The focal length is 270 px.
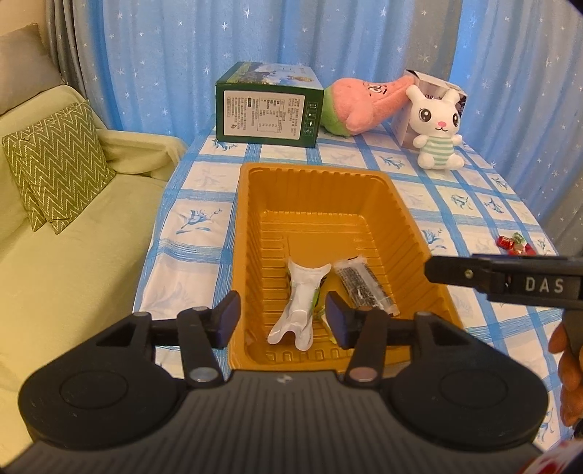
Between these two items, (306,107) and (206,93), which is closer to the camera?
(306,107)

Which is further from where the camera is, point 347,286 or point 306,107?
point 306,107

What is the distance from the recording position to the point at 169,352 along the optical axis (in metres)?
0.231

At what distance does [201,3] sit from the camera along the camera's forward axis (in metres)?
0.631

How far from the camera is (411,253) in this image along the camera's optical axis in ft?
0.966

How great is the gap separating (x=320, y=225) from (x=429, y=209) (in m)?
0.217

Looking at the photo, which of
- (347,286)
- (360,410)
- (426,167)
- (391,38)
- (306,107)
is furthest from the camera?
(391,38)

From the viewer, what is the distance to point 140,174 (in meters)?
0.982

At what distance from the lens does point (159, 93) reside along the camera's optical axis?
91.6cm

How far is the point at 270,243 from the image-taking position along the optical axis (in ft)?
1.140

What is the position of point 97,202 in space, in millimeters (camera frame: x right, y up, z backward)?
(-703, 107, -847)

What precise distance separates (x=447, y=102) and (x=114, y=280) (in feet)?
3.131

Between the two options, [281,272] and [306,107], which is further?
[306,107]

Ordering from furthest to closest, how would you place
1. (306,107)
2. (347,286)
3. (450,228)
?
(306,107)
(450,228)
(347,286)

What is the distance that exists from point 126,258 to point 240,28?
0.781m

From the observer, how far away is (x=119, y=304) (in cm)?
65.8

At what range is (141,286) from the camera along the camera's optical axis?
281mm

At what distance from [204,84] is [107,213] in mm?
575

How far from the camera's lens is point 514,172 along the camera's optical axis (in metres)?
0.707

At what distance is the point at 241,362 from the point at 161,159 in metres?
0.939

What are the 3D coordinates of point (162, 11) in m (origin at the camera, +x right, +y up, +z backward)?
(-0.436, 0.785, -0.662)

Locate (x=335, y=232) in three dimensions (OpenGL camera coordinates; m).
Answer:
(0.071, -0.002, -0.373)

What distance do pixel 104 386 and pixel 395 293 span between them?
0.315 meters
